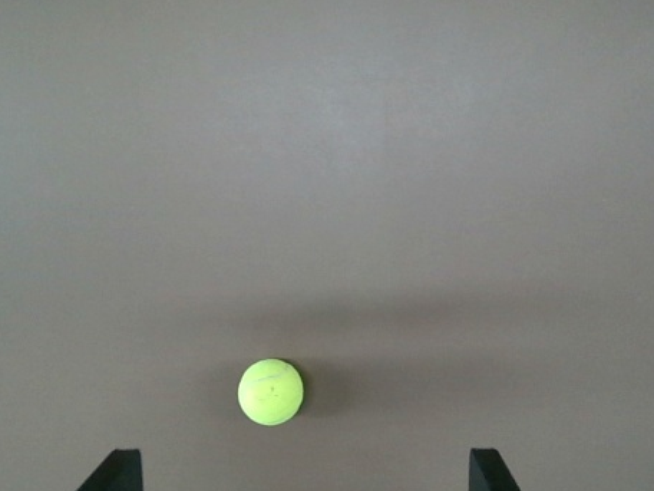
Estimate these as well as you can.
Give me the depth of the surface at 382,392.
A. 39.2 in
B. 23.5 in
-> B.
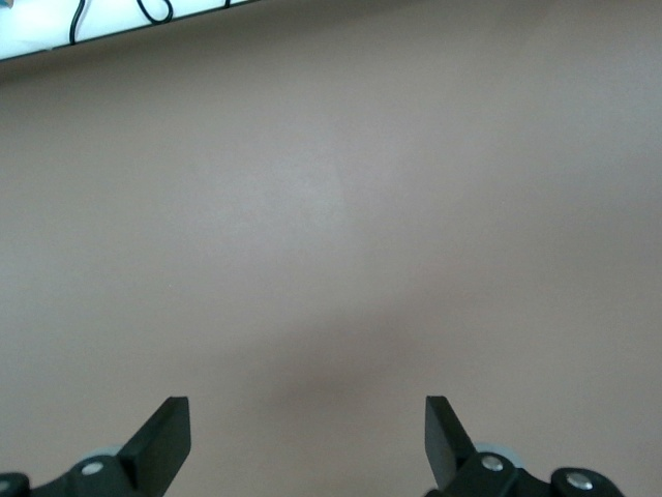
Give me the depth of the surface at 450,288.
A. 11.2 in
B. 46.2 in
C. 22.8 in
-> C.
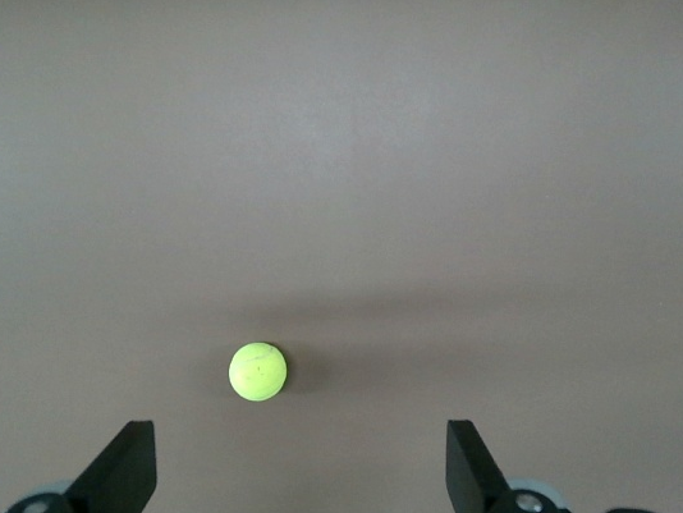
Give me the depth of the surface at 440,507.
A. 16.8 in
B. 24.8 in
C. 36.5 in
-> B.
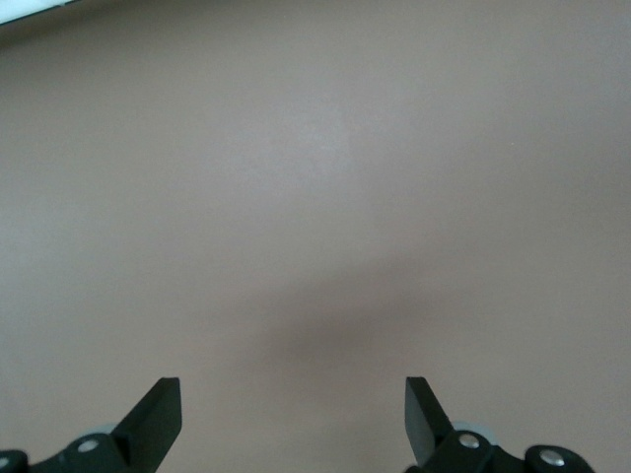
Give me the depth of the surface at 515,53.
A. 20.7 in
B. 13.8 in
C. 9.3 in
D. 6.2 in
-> A.
